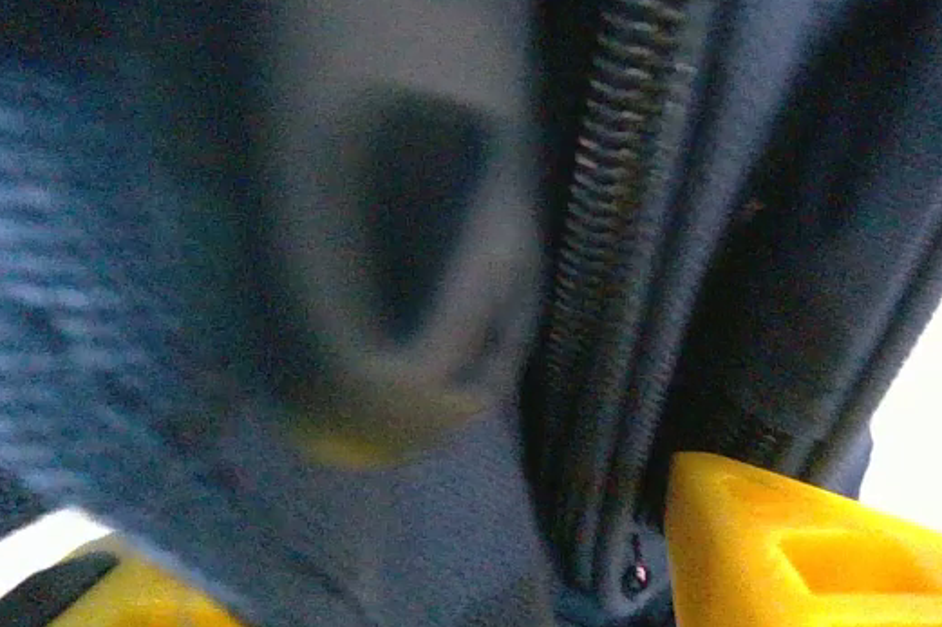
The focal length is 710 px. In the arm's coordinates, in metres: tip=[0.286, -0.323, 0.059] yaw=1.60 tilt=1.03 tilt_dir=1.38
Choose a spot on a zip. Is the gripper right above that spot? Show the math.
Zip: pixel (615, 163)
Where the gripper would land: (543, 486)
Gap right in the image ≈ 0.008 m
Gap up in the image ≈ 0.047 m
Image right, in the arm's axes = (cos(yaw), sin(yaw)) = (cos(1.60), sin(1.60)) = (-0.029, 1.000)
Image up, in the arm's axes = (-sin(yaw), cos(yaw)) = (-1.000, -0.029)
Move = gap right × image right + gap up × image up = 0.008 × (-0.029, 1.000) + 0.047 × (-1.000, -0.029) = (-0.047, 0.007) m
New position = tip + move = (0.286, -0.323) + (-0.047, 0.007) = (0.239, -0.316) m
Length of the move = √((-0.047)² + 0.007²) = 0.048 m
Lined up (within 0.02 m)? 0.048 ≥ 0.02, so no
